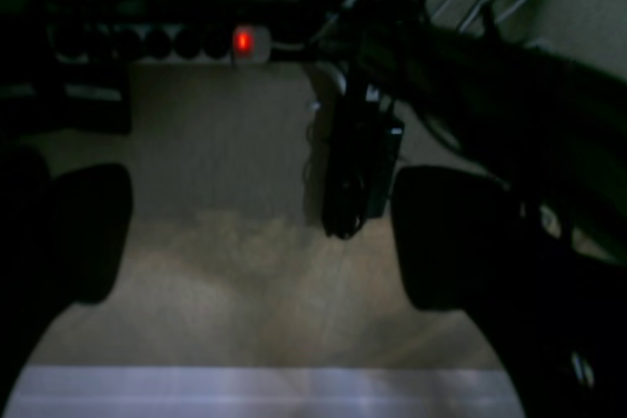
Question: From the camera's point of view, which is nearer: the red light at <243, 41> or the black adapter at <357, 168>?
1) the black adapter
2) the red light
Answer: 2) the red light

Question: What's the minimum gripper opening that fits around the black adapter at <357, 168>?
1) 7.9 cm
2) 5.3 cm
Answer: 1) 7.9 cm

